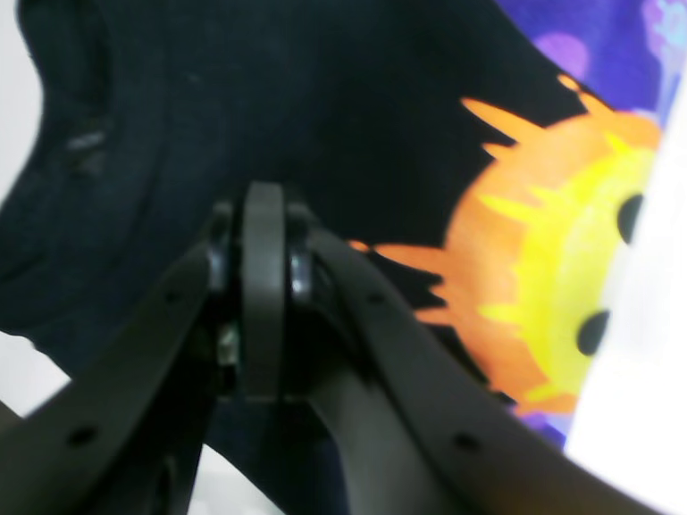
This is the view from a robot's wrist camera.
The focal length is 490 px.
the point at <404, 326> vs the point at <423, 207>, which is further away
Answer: The point at <423, 207>.
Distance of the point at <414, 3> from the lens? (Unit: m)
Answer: Approx. 0.179 meters.
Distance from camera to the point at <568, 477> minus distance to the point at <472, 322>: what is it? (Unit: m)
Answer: Approx. -0.112 meters.
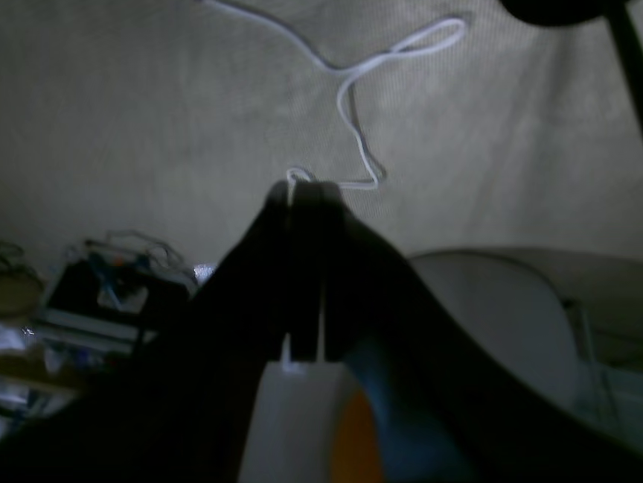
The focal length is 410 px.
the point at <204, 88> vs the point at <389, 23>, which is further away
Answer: The point at <204, 88>.
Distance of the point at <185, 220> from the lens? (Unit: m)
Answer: Approx. 1.209 meters.
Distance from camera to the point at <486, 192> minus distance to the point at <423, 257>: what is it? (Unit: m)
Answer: Approx. -0.237 meters.
